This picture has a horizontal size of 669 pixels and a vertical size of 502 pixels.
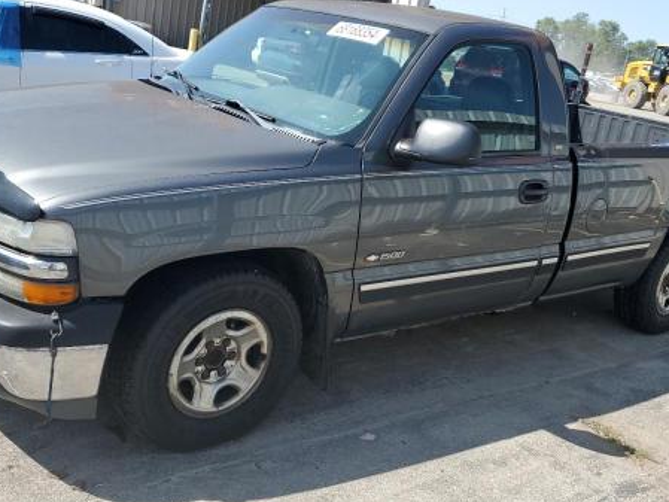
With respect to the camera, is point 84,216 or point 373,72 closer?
point 84,216

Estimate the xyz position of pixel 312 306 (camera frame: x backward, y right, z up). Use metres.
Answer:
(-3.54, -0.10, -0.24)

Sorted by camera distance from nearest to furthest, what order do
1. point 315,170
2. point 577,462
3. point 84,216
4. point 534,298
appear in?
point 84,216, point 315,170, point 577,462, point 534,298

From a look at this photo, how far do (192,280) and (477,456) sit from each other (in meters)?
1.62

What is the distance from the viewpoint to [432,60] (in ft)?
12.3

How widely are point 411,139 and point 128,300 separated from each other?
138 centimetres

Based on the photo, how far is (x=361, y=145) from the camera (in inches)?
137

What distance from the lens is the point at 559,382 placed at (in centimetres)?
475

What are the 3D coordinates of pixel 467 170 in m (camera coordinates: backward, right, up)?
(-3.88, 0.63, 0.38)

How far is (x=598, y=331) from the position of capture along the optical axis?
5693mm

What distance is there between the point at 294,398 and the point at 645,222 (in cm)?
254

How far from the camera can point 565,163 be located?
172 inches

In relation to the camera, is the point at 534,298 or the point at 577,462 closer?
the point at 577,462

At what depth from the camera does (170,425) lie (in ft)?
10.5

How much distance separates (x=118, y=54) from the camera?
26.6 feet

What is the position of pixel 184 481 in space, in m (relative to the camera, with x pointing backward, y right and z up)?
(-3.19, -0.59, -0.91)

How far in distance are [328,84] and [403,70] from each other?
0.36m

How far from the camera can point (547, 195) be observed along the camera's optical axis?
426 centimetres

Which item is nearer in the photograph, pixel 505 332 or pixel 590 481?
pixel 590 481

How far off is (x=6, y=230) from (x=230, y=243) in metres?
0.80

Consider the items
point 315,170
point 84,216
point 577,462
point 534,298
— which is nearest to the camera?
point 84,216

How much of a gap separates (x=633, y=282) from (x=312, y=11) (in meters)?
2.82

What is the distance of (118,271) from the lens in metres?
2.82
